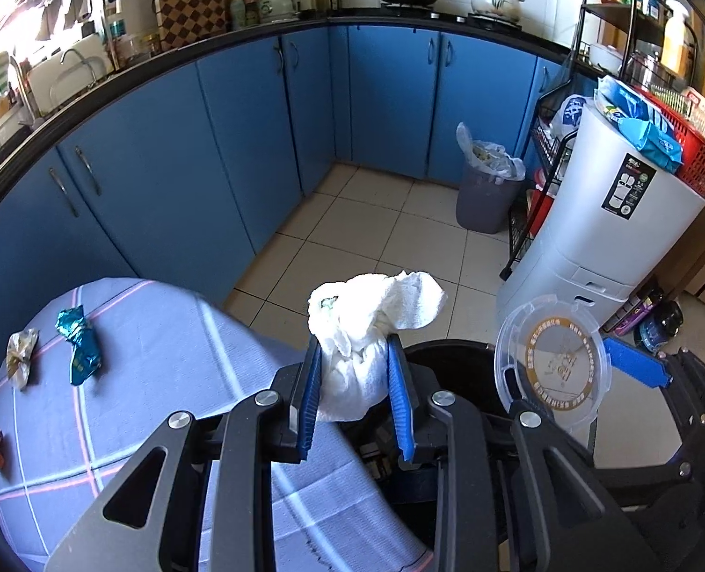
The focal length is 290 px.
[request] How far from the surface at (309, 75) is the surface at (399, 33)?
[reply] 38.7 centimeters
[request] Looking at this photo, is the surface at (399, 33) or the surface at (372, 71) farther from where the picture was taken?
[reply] The surface at (372, 71)
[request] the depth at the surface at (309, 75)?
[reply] 86.9 centimeters
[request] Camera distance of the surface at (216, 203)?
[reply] 72.6 centimeters
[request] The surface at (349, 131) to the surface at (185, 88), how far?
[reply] 89.3 centimeters
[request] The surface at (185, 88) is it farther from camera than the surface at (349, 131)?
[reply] No
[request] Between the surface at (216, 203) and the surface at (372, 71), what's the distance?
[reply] 82.5 centimeters
